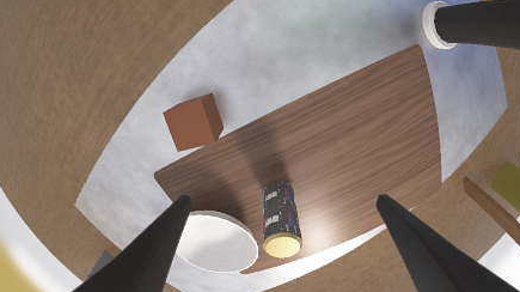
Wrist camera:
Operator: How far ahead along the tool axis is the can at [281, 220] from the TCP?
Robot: Around 145 millimetres
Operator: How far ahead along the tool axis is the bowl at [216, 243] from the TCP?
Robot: Around 250 millimetres
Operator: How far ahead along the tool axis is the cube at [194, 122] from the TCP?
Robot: Around 192 millimetres
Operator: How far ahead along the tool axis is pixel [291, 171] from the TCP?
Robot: Around 253 millimetres
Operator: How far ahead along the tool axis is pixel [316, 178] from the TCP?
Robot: Around 252 millimetres
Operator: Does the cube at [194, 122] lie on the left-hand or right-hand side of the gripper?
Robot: Left
